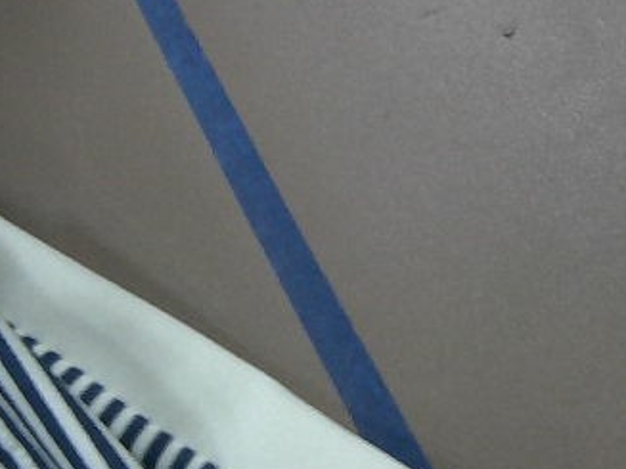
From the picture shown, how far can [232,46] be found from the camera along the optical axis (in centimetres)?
23.8

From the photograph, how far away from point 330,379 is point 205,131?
74 mm

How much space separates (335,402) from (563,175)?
0.241 ft

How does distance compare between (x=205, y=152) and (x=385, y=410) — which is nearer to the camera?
(x=385, y=410)

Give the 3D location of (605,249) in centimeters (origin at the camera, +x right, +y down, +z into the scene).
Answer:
(6.5, 0.3, 19.3)

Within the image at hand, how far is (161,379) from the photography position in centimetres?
20.2

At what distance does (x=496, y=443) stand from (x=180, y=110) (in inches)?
4.60

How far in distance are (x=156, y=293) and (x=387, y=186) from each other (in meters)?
0.062

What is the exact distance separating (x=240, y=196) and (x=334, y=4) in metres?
0.059

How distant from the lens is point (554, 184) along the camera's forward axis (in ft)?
0.660

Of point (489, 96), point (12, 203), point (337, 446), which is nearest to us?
point (337, 446)

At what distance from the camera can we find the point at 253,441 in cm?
19.0

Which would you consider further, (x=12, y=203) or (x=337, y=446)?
(x=12, y=203)

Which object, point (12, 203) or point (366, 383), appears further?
point (12, 203)

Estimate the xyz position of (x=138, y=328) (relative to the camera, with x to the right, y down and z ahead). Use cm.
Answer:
(-3.9, 2.1, 20.5)

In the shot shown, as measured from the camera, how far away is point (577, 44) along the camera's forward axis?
0.212 m

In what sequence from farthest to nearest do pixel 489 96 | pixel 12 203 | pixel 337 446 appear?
pixel 12 203
pixel 489 96
pixel 337 446

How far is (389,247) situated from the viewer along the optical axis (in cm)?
20.6

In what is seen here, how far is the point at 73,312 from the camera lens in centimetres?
21.1

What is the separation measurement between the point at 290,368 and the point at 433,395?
33 millimetres

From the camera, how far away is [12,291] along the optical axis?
8.51 inches

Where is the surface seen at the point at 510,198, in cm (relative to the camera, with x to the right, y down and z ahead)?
(4.6, -0.8, 20.3)

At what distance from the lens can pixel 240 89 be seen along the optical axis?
233 mm
